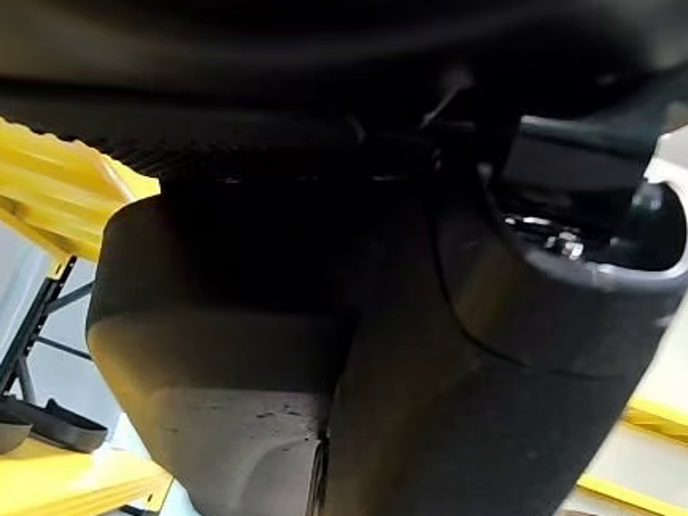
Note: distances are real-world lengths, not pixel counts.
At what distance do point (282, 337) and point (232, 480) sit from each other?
0.056 meters

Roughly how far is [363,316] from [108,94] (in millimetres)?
54

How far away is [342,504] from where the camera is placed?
9.3cm

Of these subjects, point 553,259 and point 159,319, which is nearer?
point 553,259

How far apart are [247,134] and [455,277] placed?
33 millimetres

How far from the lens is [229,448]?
0.377 feet

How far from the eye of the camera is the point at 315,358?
95 millimetres

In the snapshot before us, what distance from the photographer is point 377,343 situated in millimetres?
82

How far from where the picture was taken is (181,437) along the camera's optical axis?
0.111 m

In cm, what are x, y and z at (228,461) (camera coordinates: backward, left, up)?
(-11.8, 2.9, -5.1)

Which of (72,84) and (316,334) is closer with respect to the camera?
(72,84)

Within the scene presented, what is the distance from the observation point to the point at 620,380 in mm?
63

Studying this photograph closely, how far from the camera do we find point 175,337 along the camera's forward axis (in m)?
0.094

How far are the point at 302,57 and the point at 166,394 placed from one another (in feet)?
0.249

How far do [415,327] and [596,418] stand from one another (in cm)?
2.6

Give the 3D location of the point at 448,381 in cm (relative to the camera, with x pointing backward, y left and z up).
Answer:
(-6.4, -1.4, -1.7)

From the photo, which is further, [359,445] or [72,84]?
[359,445]

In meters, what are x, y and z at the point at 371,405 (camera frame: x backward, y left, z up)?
(-0.082, -0.004, -0.025)

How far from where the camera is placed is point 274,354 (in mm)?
95

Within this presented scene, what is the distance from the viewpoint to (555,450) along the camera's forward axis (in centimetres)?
6.9
